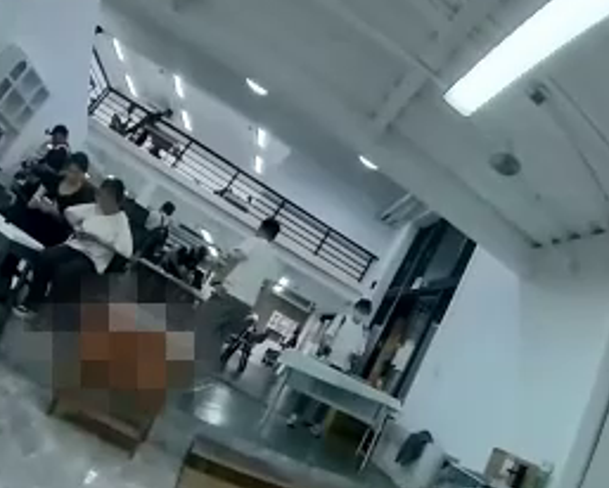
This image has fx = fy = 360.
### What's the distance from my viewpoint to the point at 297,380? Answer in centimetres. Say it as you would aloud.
three hundred forty-one centimetres

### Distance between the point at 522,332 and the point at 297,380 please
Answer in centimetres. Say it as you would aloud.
two hundred twenty centimetres

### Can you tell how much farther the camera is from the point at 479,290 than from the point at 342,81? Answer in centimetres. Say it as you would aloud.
ninety-one centimetres

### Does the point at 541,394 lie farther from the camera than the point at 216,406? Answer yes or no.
no

